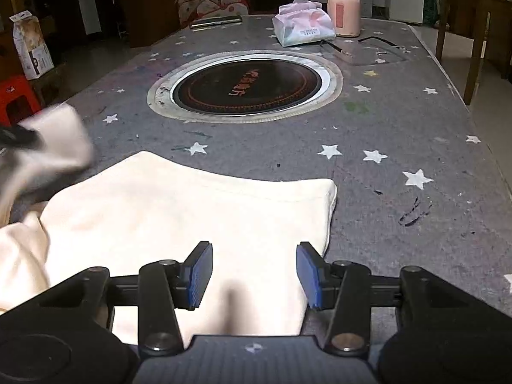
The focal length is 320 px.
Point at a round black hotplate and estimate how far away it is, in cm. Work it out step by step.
Location: (245, 86)
Opposite edges: (173, 93), (321, 81)
Apparent size = sqrt((321 - 173)**2 + (93 - 81)**2) = 148 px
Real size ~ 23.9 cm
Distance from the camera = focal length * real size / apparent size = 320 * 23.9 / 148 = 51.7 cm
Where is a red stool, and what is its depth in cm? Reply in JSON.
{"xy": [13, 101], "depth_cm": 154.0}
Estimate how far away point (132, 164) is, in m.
0.32
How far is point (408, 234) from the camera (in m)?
0.23
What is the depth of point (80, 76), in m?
2.92
